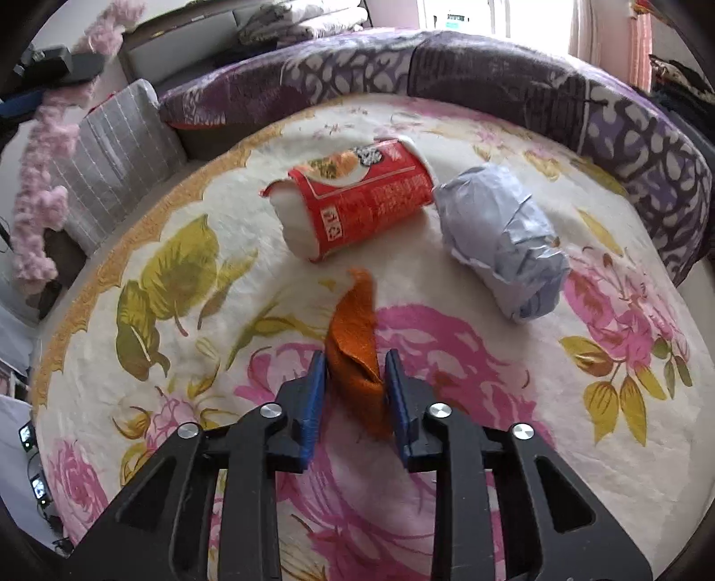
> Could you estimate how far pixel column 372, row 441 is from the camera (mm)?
107
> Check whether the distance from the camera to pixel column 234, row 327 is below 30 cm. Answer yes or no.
Yes
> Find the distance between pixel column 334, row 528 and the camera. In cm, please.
8.5
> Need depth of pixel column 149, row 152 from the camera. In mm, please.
811
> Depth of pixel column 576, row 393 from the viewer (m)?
0.098
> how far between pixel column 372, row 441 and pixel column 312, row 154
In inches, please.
9.7
